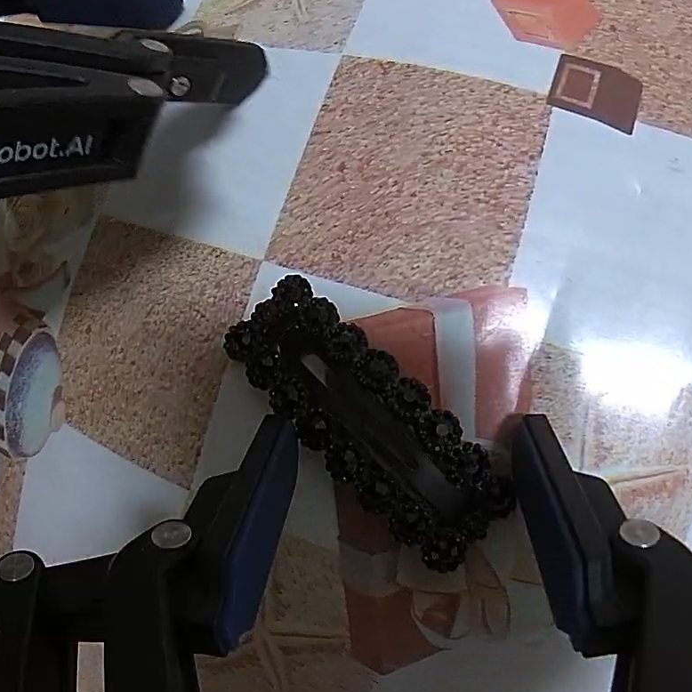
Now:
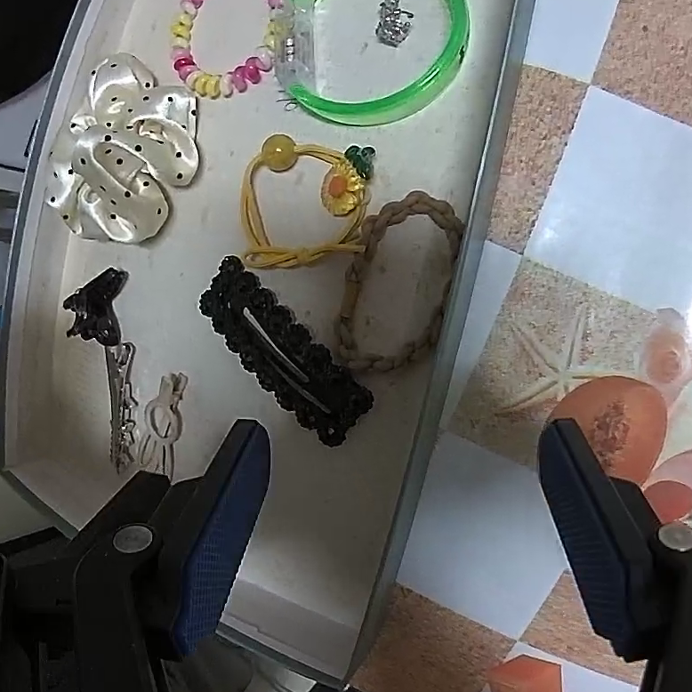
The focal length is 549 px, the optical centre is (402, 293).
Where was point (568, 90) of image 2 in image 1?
out of view
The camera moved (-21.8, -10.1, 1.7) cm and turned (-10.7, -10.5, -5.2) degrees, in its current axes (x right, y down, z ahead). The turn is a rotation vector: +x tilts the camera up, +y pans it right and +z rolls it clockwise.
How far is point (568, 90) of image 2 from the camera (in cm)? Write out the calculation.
In image 1: out of view, so can't triangulate
Estimated depth ~ 18.0 cm
